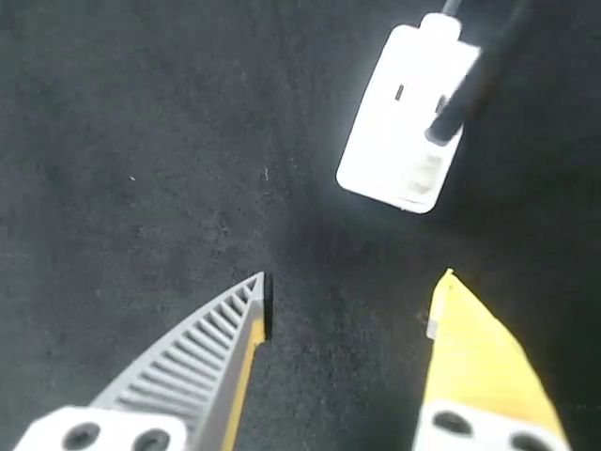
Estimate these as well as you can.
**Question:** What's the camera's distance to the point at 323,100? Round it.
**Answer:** 14 centimetres.

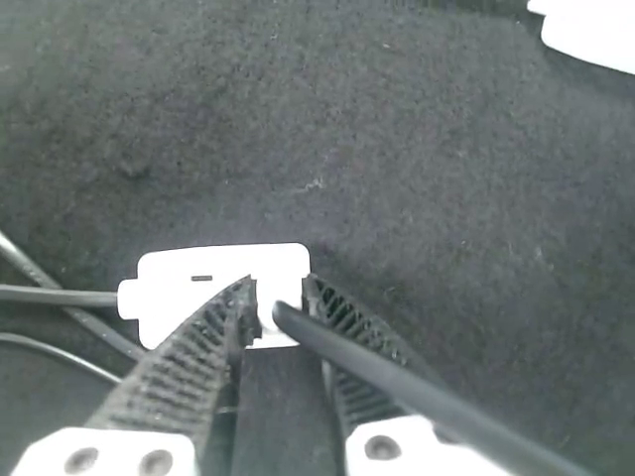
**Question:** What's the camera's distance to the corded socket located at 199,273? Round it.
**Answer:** 13 centimetres.

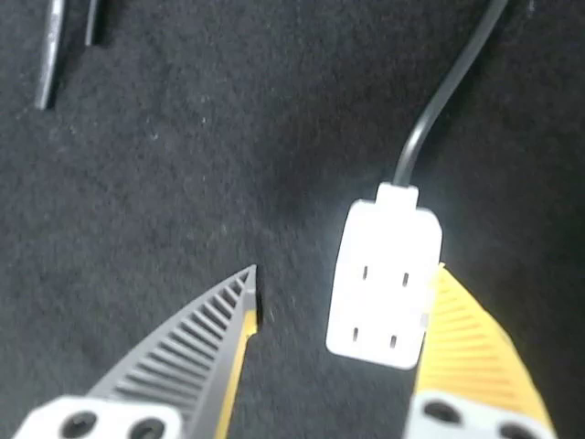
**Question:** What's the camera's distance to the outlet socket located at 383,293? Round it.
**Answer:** 12 centimetres.

